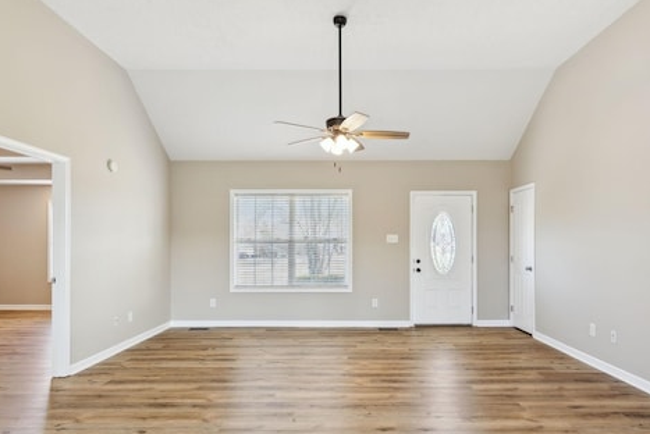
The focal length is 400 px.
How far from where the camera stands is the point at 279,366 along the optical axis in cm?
408

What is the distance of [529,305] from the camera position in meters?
5.33

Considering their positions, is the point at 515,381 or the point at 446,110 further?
the point at 446,110

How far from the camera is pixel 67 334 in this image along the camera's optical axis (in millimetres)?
3849

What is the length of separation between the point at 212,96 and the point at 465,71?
3153 millimetres

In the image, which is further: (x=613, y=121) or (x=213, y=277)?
(x=213, y=277)

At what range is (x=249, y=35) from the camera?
406 cm

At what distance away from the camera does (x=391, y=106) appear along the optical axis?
5288 mm

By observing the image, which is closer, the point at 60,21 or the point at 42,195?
the point at 60,21

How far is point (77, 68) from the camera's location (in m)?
4.11

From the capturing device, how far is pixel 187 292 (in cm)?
623

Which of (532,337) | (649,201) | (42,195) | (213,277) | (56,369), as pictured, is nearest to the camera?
(649,201)

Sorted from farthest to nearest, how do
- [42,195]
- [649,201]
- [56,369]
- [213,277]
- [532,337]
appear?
[42,195] → [213,277] → [532,337] → [56,369] → [649,201]

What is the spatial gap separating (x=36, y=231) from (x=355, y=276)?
6.39m

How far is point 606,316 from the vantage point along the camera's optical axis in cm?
369

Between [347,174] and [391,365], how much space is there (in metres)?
3.13

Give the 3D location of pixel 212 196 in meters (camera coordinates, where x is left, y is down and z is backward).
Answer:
(1.74, -0.30, -6.33)

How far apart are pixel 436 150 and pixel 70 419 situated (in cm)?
531

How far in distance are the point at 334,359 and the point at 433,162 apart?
3459mm

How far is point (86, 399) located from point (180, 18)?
3379 millimetres

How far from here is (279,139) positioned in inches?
231

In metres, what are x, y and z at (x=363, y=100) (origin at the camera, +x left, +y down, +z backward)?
(-0.51, -1.48, -5.21)

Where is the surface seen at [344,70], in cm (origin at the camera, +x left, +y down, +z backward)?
(-24, -171, -480)
